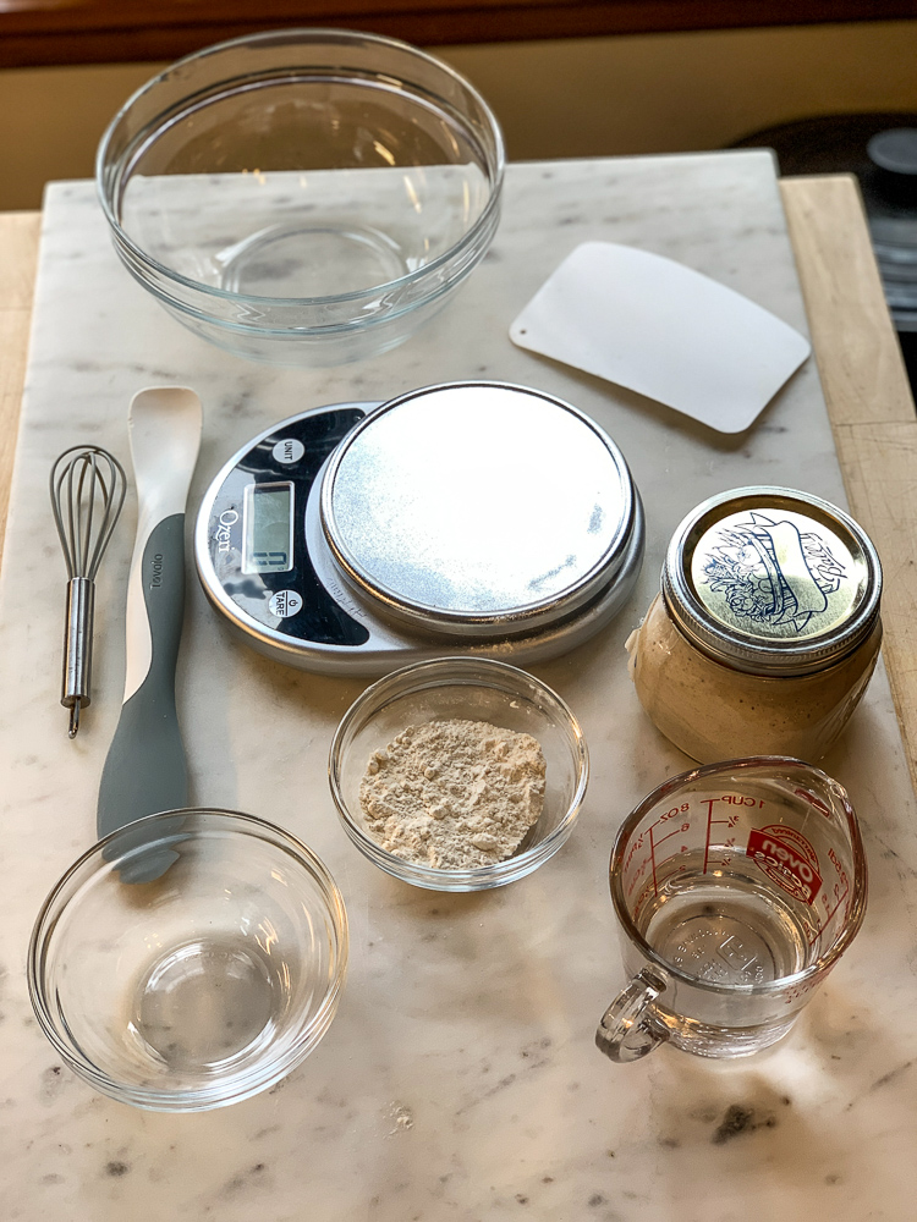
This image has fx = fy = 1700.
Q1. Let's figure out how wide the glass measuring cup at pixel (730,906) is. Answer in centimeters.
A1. 10.3

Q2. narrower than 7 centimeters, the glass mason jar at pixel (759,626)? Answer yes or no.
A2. No

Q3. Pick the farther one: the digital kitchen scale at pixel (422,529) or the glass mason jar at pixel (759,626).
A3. digital kitchen scale

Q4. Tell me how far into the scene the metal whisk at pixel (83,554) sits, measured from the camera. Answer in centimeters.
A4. 83.3

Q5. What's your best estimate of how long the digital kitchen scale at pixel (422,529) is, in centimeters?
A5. 21.5

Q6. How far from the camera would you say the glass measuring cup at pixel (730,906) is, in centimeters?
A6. 72.6

